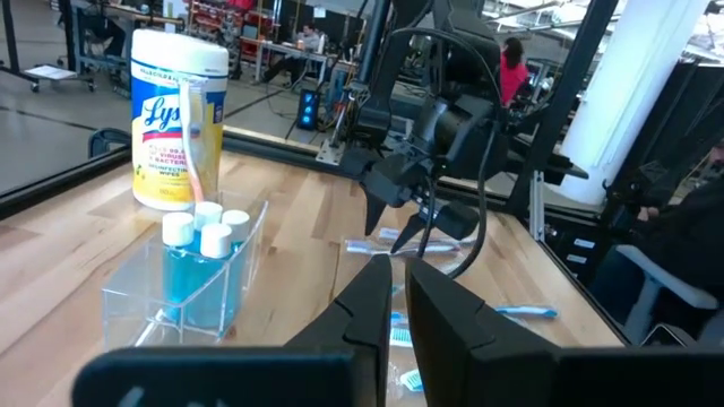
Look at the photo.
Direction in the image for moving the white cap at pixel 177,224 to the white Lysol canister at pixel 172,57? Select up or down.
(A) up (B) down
(A) up

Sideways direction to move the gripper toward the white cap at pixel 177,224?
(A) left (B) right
(A) left

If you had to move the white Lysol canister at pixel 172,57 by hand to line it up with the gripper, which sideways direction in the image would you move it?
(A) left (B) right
(B) right

